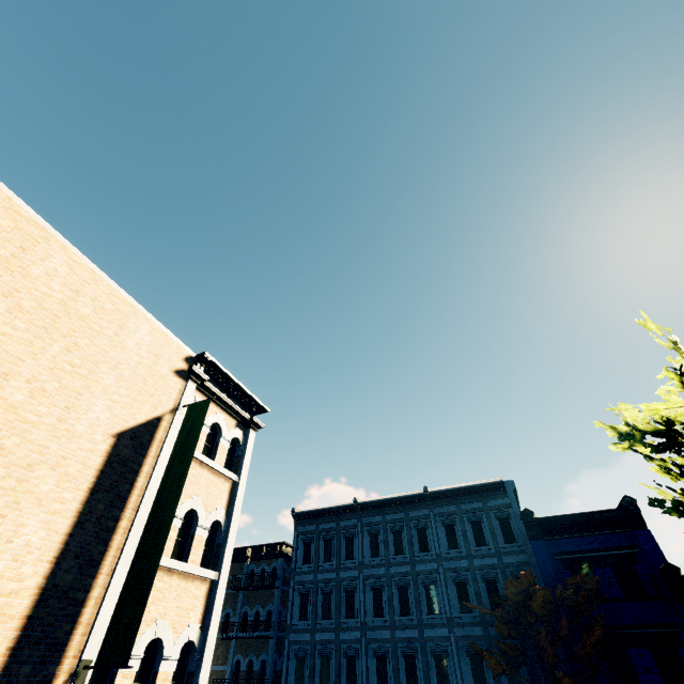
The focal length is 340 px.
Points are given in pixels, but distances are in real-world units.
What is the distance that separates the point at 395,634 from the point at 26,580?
20.1 metres

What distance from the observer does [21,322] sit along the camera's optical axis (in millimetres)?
6367

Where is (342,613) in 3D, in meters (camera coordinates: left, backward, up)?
(-0.03, -20.75, -16.50)

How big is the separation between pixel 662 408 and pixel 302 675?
76.1 ft

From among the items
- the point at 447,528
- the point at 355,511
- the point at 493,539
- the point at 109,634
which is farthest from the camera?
the point at 355,511

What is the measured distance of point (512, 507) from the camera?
2067 cm

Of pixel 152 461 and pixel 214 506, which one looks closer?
pixel 152 461

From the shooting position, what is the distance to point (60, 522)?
604cm

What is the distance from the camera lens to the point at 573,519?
60.3 ft

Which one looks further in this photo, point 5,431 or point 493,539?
point 493,539

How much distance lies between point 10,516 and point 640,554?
79.6 ft

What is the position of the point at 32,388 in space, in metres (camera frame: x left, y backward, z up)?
(5.63, -6.22, -0.85)

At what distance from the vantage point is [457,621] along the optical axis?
18.4 meters

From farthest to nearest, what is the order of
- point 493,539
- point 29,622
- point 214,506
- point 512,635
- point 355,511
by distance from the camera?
point 355,511
point 493,539
point 512,635
point 214,506
point 29,622

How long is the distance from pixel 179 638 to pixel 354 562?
1735 centimetres

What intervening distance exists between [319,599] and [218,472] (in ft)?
57.0

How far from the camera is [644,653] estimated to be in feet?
48.8

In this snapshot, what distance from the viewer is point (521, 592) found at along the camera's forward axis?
52.6 feet

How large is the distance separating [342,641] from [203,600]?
53.1ft

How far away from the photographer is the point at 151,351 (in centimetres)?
889

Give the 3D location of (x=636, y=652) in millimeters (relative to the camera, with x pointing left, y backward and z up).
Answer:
(-12887, -14969, -13589)

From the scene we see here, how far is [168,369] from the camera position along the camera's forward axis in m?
9.24

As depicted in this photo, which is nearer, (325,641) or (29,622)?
(29,622)
